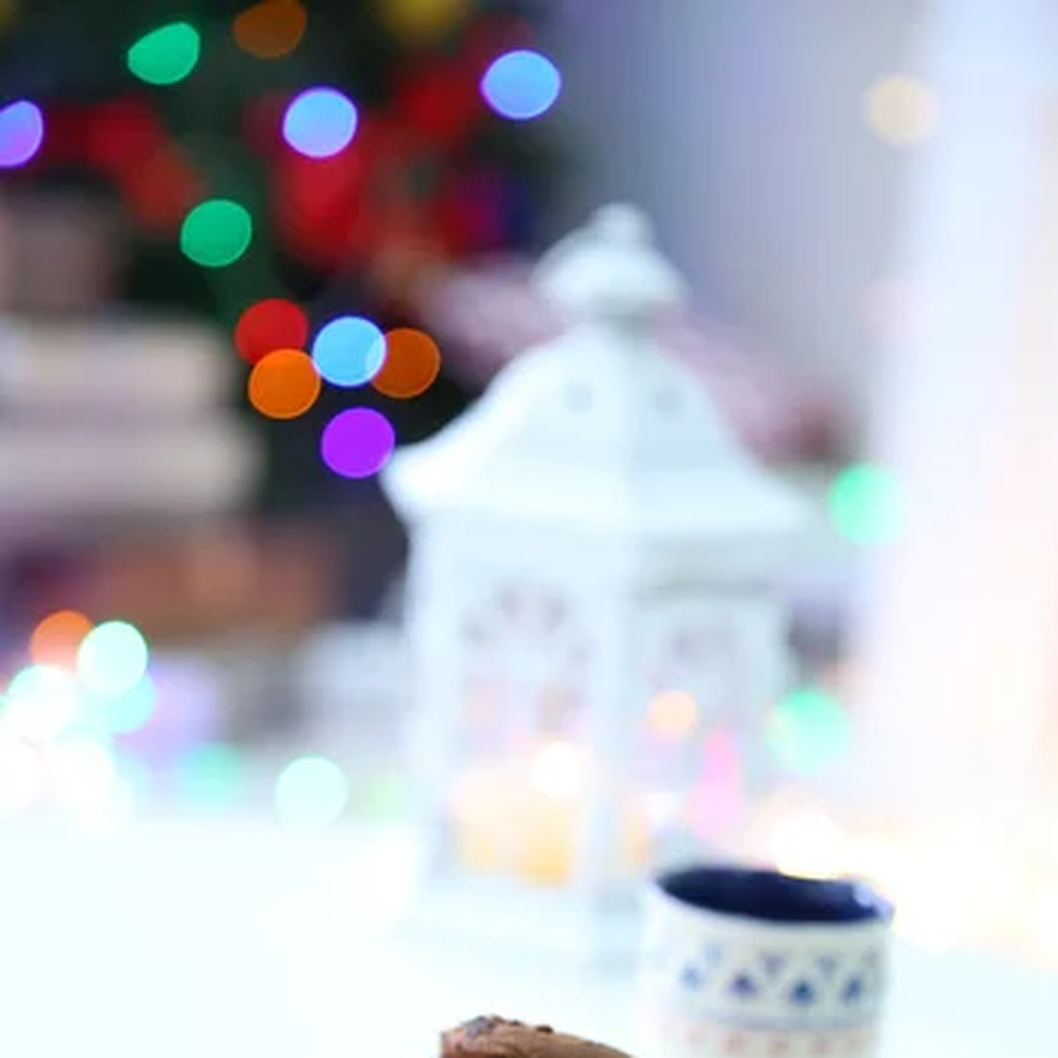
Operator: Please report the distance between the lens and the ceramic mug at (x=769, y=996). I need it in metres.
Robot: 0.990 m
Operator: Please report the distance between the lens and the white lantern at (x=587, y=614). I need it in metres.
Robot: 1.200 m
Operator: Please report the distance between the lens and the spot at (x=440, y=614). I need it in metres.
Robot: 1.231 m
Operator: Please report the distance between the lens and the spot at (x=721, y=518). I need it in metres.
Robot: 1.207 m
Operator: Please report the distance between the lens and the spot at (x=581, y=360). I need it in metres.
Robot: 1.225 m
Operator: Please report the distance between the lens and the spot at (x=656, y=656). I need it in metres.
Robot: 1.211 m
